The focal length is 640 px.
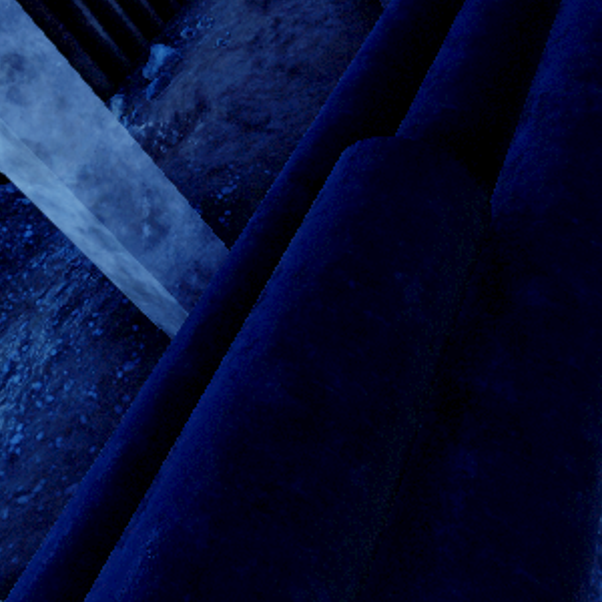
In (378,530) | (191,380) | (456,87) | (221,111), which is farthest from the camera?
(221,111)

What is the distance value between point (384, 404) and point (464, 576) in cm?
53

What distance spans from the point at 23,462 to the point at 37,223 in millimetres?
3099

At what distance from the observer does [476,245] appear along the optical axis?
2.46 meters

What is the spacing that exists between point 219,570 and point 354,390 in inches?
23.0

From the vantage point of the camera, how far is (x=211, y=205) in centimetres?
631

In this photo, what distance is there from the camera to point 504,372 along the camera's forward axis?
93.9 inches

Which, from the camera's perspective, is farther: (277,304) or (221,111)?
(221,111)

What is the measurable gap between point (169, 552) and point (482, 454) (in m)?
1.04

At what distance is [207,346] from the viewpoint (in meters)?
3.46

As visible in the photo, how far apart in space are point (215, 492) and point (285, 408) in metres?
0.29

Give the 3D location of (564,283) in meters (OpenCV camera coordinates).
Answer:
(1.01, -0.09, 2.54)

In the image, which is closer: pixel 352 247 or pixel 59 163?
pixel 352 247

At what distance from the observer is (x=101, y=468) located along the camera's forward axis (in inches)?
128

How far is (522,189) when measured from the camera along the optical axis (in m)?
2.87

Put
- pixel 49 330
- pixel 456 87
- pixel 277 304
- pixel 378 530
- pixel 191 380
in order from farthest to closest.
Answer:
pixel 49 330
pixel 456 87
pixel 191 380
pixel 277 304
pixel 378 530

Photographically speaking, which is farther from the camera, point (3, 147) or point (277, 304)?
point (3, 147)

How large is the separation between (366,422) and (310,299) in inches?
16.0

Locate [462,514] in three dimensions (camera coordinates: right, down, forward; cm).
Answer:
(49, 62, 217)

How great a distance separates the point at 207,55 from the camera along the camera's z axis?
26.6 ft

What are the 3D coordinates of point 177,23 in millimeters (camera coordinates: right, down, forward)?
(-1971, -4413, 9465)

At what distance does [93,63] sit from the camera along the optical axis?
28.8ft

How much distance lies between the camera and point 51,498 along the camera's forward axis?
5130 millimetres
